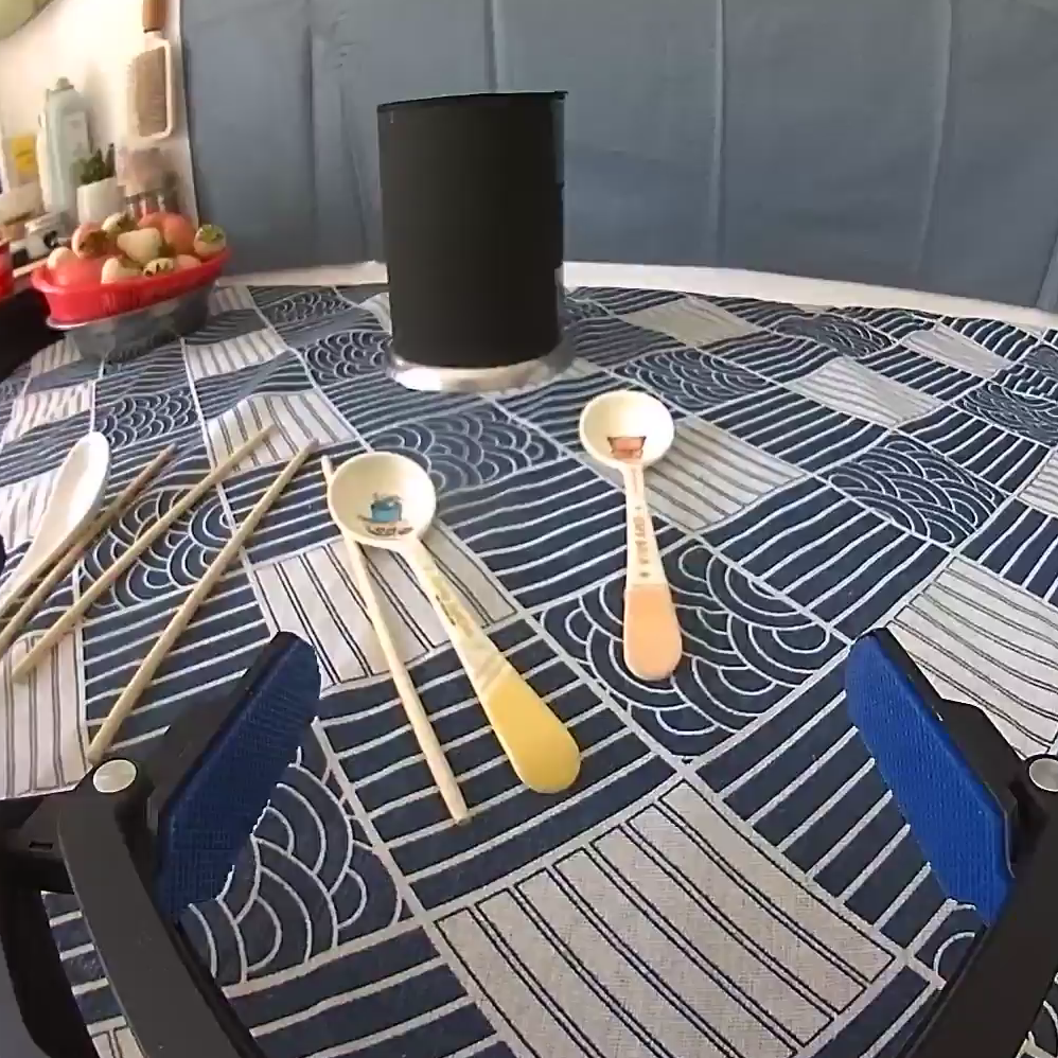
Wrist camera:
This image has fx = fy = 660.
[request] Reading the objects left to right like words in a sentence, does the yellow-handled spoon at (377,493) come before or after the white spoon at (626,426)?
[reply] Before
[request] If the yellow-handled spoon at (377,493) and the white spoon at (626,426) swapped places, would the yellow-handled spoon at (377,493) end up farther left in the picture?
[reply] No
